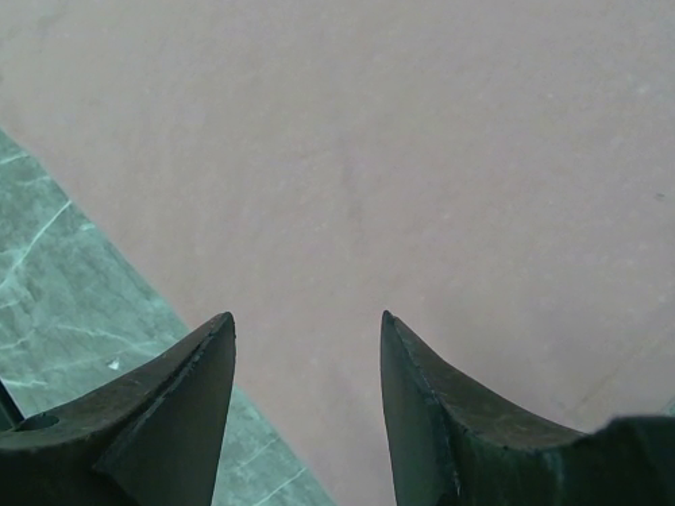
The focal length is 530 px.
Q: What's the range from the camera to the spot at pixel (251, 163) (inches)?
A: Measured from the camera, the spot at pixel (251, 163) is 11.4 inches away.
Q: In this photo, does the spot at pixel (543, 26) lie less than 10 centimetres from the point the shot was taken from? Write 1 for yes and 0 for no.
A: 0
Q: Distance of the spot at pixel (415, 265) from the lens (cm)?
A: From the lens, the spot at pixel (415, 265) is about 27.8 centimetres away.
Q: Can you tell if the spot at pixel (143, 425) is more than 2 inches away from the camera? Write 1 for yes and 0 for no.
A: 1
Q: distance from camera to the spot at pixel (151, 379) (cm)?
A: The z-distance from the camera to the spot at pixel (151, 379) is 9.6 centimetres.
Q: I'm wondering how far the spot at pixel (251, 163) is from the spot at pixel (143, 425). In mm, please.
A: As the crow flies, the spot at pixel (143, 425) to the spot at pixel (251, 163) is 227 millimetres.
